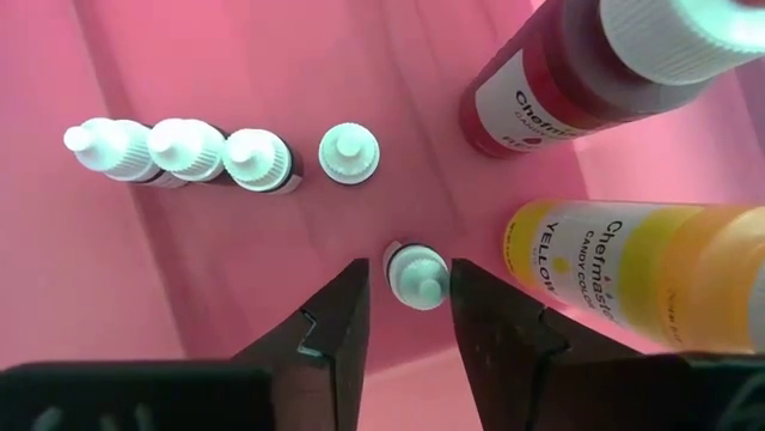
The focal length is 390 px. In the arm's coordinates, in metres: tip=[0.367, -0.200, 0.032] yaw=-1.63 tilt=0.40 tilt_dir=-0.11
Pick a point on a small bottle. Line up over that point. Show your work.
Small bottle: pixel (417, 274)
Going straight down, the gripper lands at: (418, 281)
Error right in the image ≈ 0.000 m
Error up in the image ≈ 0.003 m
Image right, in the arm's axes = (cos(yaw), sin(yaw)) = (cos(-1.63), sin(-1.63)) = (-0.059, -0.998)
Image up, in the arm's axes = (-sin(yaw), cos(yaw)) = (0.998, -0.059)
Move = error right * image right + error up * image up = 0.000 * (-0.059, -0.998) + 0.003 * (0.998, -0.059) = (0.003, 0.000) m
Goal = tip + move = (0.367, -0.200) + (0.003, 0.000) = (0.370, -0.200) m
Distance to move = sqrt(0.003^2 + 0.000^2) = 0.003 m
Lined up already (within 0.02 m)? 0.003 < 0.02, so yes
